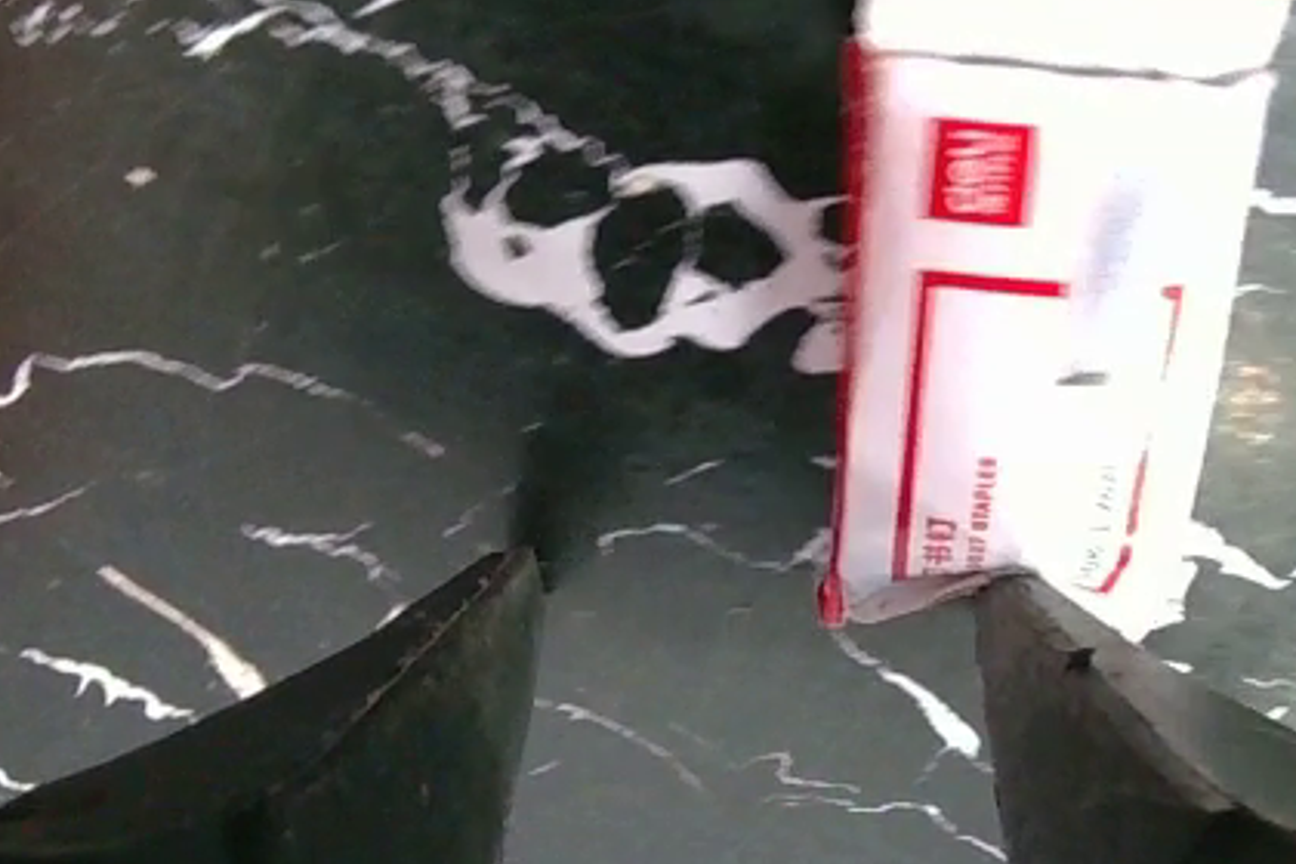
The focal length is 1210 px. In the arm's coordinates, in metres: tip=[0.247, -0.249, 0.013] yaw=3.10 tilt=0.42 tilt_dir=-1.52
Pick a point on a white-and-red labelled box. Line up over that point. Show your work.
White-and-red labelled box: at (1053, 128)
Going straight down, the gripper lands at: (752, 566)
Error right in the image ~ 0.030 m
Error up in the image ~ 0.057 m
Image right, in the arm's axes = (cos(yaw), sin(yaw)) = (cos(3.10), sin(3.10)) = (-0.999, 0.042)
Image up, in the arm's axes = (-sin(yaw), cos(yaw)) = (-0.042, -0.999)
Move = error right * image right + error up * image up = 0.030 * (-0.999, 0.042) + 0.057 * (-0.042, -0.999) = (-0.032, -0.056) m
New position = tip + move = (0.247, -0.249) + (-0.032, -0.056) = (0.215, -0.305) m
Length of the move = sqrt((-0.032)**2 + (-0.056)**2) = 0.064 m
Lined up to begin with (within 0.02 m)? 0.064 >= 0.02, so no
